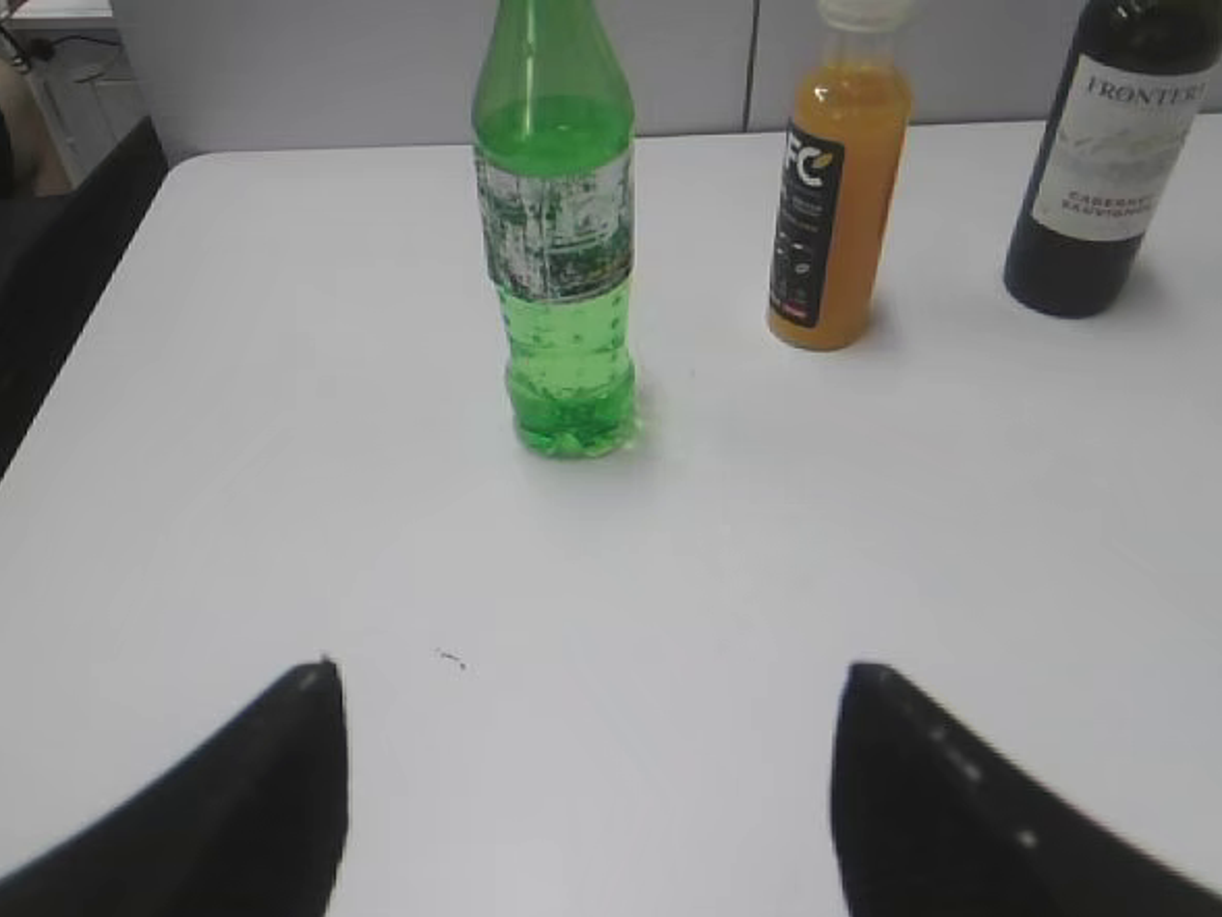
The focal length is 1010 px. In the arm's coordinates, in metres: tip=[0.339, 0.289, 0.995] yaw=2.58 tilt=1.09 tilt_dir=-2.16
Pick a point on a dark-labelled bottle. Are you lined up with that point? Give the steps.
Dark-labelled bottle: pixel (1140, 63)
Going straight down, the gripper lands: below the image
Error right in the image ~ 0.228 m
Error up in the image ~ 0.341 m
Image right, in the arm's axes = (cos(yaw), sin(yaw)) = (cos(2.58), sin(2.58)) = (-0.846, 0.533)
Image up, in the arm's axes = (-sin(yaw), cos(yaw)) = (-0.533, -0.846)
Move = error right * image right + error up * image up = 0.228 * (-0.846, 0.533) + 0.341 * (-0.533, -0.846) = (-0.375, -0.167) m
Target = tip + move = (0.339, 0.289) + (-0.375, -0.167) = (-0.036, 0.122) m
Length of the move = sqrt((-0.375)**2 + (-0.167)**2) = 0.411 m
Lined up (within 0.02 m)? 0.411 >= 0.02, so no
